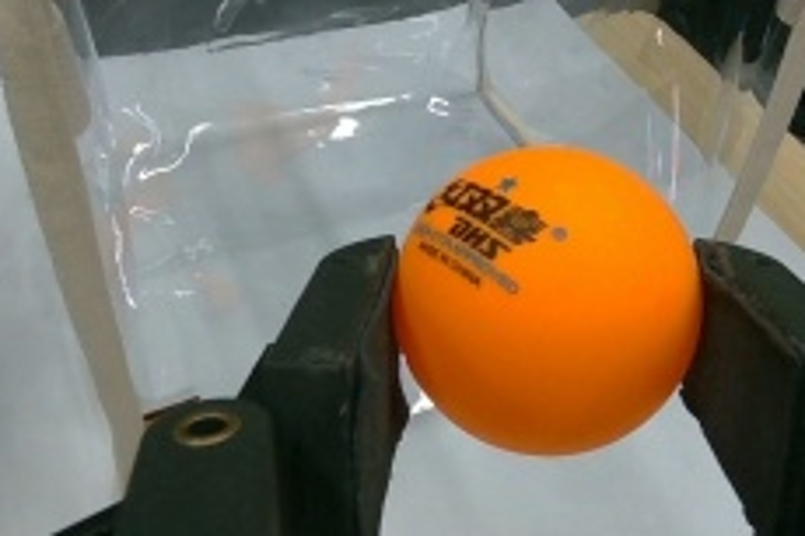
Question: Is the width of the orange ball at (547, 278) under 1.5 centimetres? Format: JSON
Answer: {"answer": false}

Question: With the bag at (299, 82) as reference, answer right or left: where is the orange ball in the image? Format: JSON
Answer: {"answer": "right"}

Question: to bring the bag at (299, 82) to the orange ball, closer to camera or farther from camera? Format: JSON
Answer: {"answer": "closer"}

Question: Vertically in the image, from the bag at (299, 82) to the orange ball: up or down? Format: JSON
Answer: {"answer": "down"}

